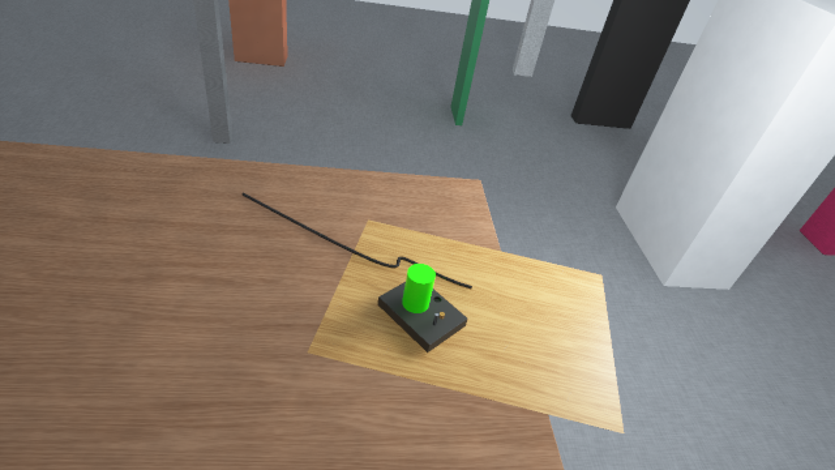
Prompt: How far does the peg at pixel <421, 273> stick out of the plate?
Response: 6.6 centimetres

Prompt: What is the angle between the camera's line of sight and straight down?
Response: 51 degrees

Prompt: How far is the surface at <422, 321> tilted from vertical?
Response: 90 degrees

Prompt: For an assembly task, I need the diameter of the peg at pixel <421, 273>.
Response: 4.2 centimetres

